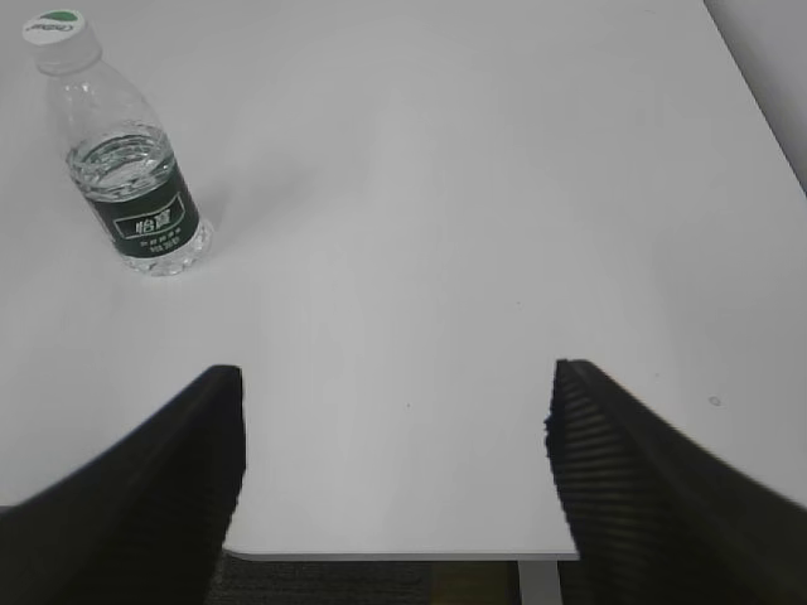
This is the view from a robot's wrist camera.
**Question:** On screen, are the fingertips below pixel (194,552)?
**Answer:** No

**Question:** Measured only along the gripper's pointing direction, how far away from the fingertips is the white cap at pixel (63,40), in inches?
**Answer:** 9.0 in

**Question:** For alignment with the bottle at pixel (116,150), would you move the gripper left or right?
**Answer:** Left

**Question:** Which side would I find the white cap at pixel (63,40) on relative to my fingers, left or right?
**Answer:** Left

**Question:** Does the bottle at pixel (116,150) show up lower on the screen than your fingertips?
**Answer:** No

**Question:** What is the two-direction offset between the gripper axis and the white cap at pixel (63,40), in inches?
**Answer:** Left 6.3 in, up 2.1 in

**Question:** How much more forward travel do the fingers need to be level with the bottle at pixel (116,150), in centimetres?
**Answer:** 25.6 cm

